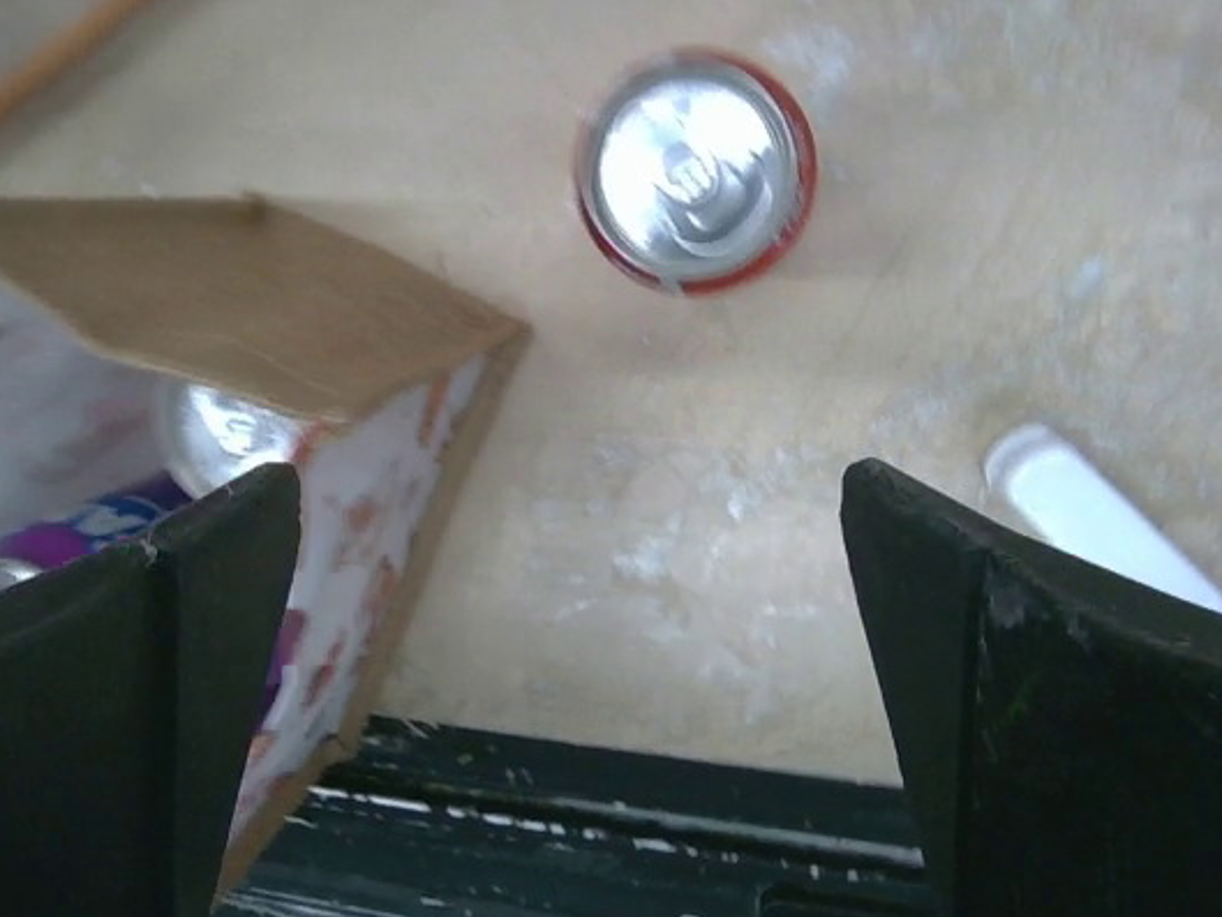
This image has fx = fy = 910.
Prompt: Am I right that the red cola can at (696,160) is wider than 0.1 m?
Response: No

